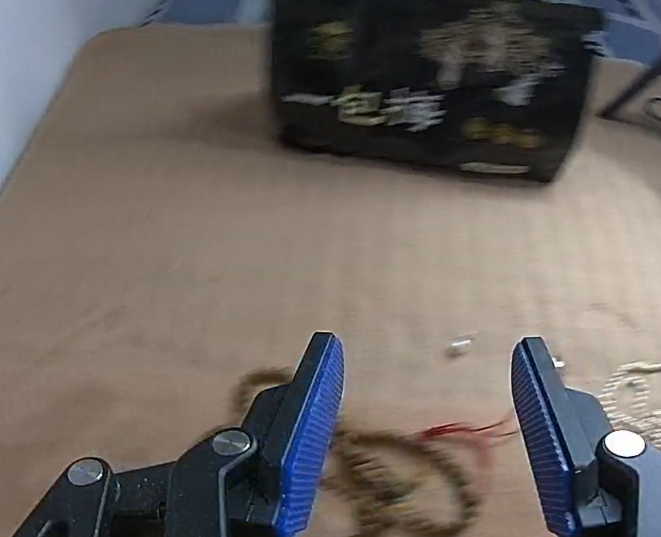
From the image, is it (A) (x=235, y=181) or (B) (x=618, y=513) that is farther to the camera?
(A) (x=235, y=181)

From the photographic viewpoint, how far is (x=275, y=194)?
365 millimetres

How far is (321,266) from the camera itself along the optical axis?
328mm

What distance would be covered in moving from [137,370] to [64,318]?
7.1cm

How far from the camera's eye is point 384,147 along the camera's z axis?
1.212ft

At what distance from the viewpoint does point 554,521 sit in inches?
2.67

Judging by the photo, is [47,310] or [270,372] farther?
[47,310]

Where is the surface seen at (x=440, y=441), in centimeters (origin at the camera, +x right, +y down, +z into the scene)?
(5.7, 9.6, 25.9)

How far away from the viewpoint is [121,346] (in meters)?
0.297

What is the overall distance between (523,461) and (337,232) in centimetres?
19.2

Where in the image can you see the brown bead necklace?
(378, 489)

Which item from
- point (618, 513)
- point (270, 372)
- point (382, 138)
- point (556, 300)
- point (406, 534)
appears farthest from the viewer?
point (382, 138)

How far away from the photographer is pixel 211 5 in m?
0.582

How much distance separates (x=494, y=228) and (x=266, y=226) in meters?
0.162

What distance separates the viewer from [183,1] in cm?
59.9

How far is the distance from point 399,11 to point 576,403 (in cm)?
29.0

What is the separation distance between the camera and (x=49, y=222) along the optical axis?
0.353 meters

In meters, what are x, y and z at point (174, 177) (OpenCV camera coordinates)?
(-0.125, -0.068, 0.377)
